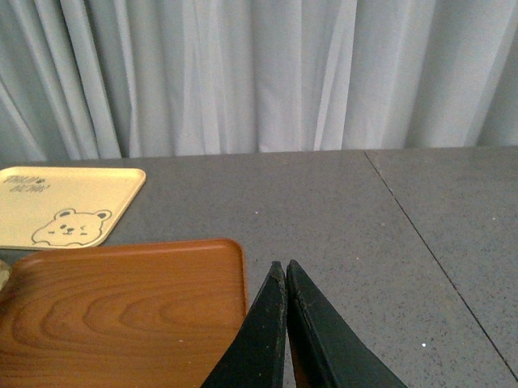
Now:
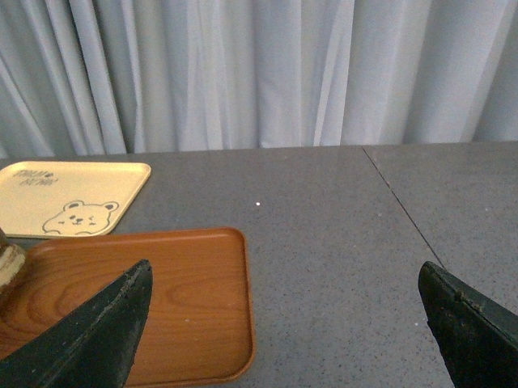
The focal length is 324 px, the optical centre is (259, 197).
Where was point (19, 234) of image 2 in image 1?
[6, 246]
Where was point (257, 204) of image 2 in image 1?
[256, 212]
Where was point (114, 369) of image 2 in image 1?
on the gripper
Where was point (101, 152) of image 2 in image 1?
[95, 156]
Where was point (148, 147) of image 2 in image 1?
[143, 151]
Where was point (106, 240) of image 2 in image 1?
[98, 252]
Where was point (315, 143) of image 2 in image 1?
[315, 147]
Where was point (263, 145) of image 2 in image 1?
[262, 150]
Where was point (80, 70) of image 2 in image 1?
[72, 73]
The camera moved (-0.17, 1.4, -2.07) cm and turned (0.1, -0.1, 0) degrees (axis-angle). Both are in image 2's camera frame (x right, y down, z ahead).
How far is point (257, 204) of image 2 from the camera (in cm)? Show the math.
Same point in image 1: (256, 212)
Lens distortion: small
With the camera's turn undone = (256, 212) rotated by (-0.1, 0.1, 0) degrees = (257, 213)
Disparity in y = 213 - 204 = 9 px, too small to triangulate
Depth by eye: about 54.6 cm
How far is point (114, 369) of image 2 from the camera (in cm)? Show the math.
Same point in image 1: it moves with the camera, so can't triangulate
Depth by eye: about 7.9 cm
